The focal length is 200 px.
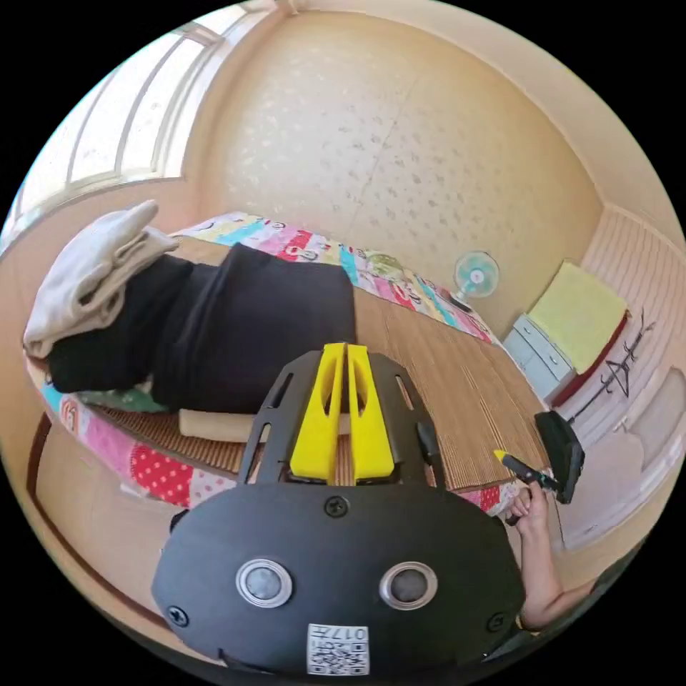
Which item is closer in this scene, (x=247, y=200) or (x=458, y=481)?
(x=458, y=481)

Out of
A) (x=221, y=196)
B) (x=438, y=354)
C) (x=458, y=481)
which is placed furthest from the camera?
(x=221, y=196)

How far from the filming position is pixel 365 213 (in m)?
1.609

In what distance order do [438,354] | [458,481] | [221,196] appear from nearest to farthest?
[458,481]
[438,354]
[221,196]

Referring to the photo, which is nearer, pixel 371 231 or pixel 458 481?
pixel 458 481

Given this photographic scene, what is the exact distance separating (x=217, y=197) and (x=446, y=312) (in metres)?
2.444

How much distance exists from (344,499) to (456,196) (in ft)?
7.825

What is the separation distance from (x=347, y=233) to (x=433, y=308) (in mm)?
1066

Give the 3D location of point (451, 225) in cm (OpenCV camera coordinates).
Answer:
(108.8, -128.7, 165.4)

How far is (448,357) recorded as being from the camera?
976 mm

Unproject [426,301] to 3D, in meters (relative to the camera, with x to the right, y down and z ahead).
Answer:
(0.642, -0.392, 1.486)

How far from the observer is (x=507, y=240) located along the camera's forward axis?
1687 millimetres

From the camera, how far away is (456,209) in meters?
1.543

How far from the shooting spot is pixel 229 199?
145.8cm

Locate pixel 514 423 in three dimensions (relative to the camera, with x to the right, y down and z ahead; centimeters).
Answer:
(86.5, 36.4, 76.6)

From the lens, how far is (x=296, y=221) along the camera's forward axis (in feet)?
5.439

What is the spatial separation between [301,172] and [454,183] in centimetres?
144.7

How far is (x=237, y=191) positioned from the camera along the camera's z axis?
4.637ft

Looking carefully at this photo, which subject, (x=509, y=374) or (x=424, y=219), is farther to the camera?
(x=424, y=219)

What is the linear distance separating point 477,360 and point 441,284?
129.2 centimetres

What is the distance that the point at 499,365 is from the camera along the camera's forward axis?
1.165 m

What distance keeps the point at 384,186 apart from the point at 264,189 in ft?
3.667

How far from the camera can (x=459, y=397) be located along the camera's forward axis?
760mm
